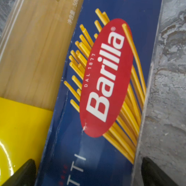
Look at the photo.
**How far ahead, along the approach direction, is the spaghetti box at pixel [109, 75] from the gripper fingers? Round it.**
2 centimetres in the pointing direction.

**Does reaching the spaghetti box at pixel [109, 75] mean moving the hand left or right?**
From what I can see, right.

